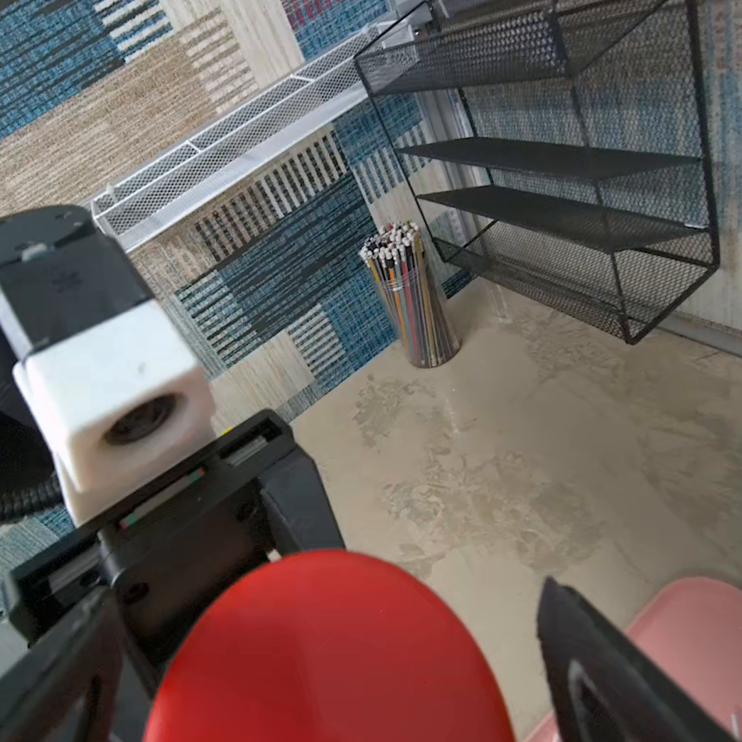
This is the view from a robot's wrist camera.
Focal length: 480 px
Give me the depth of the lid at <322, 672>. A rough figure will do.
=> 0.08 metres.
